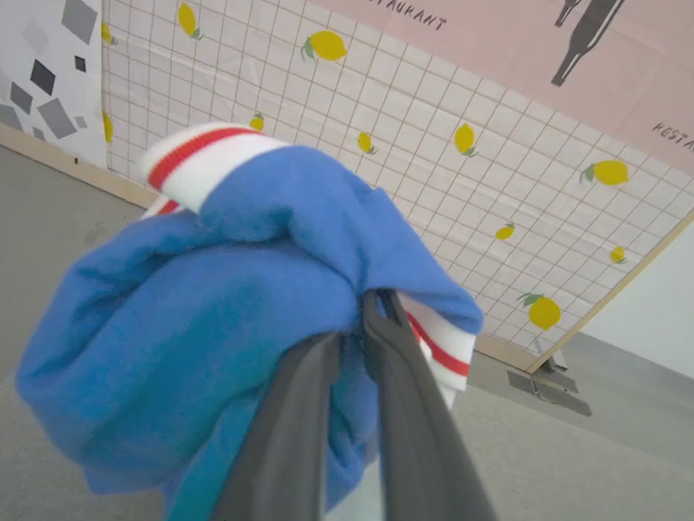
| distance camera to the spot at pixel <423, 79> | 65.8 centimetres. |
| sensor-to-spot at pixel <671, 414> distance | 110.8 centimetres. |
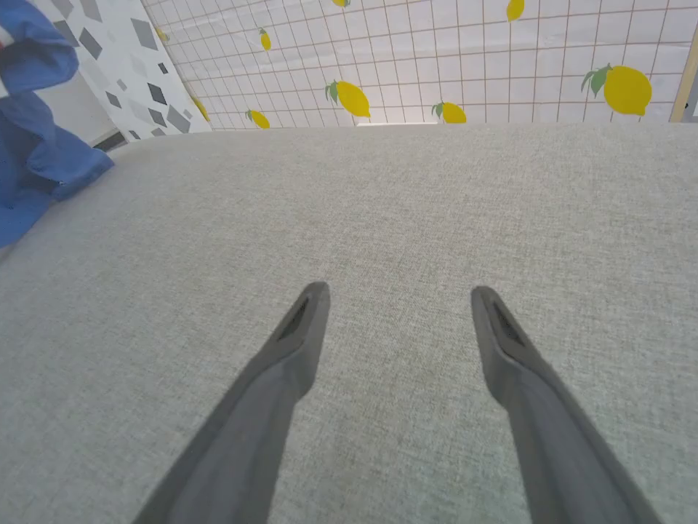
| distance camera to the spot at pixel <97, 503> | 14.4 centimetres. |
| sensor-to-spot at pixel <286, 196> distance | 26.9 centimetres. |
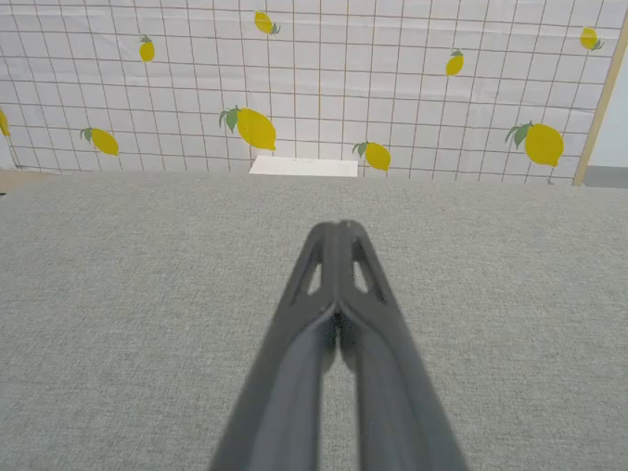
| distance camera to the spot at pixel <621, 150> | 107.8 centimetres. |
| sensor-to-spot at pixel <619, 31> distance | 75.9 centimetres. |
